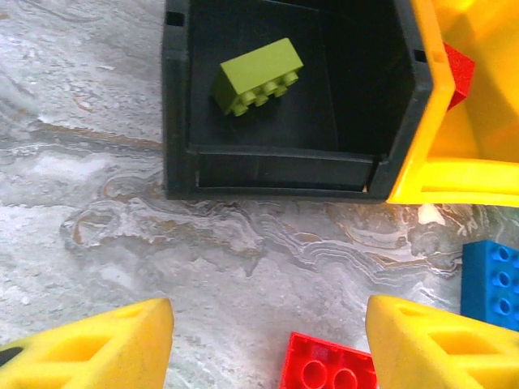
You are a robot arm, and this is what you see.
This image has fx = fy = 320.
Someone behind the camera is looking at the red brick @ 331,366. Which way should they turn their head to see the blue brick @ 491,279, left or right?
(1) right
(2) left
(1) right
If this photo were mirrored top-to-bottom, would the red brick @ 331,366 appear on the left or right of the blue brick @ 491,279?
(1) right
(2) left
(2) left
